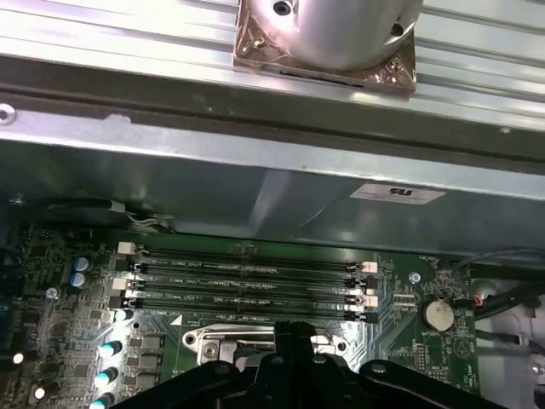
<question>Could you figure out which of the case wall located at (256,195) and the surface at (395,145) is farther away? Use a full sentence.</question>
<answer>Comparing how far the case wall located at (256,195) and the surface at (395,145) are from the camera, the farther is the case wall located at (256,195).</answer>
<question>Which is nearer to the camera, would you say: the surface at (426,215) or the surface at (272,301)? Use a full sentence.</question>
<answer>Looking at the surface at (426,215) and the surface at (272,301), what sits nearer the lens is the surface at (426,215).</answer>
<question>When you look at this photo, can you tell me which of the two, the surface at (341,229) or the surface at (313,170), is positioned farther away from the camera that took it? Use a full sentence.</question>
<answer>Between the surface at (341,229) and the surface at (313,170), the object deeper in the scene is the surface at (341,229).</answer>
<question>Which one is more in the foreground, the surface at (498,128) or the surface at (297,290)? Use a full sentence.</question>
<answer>When the surface at (498,128) and the surface at (297,290) are compared by distance to the camera, the closer is the surface at (498,128).</answer>
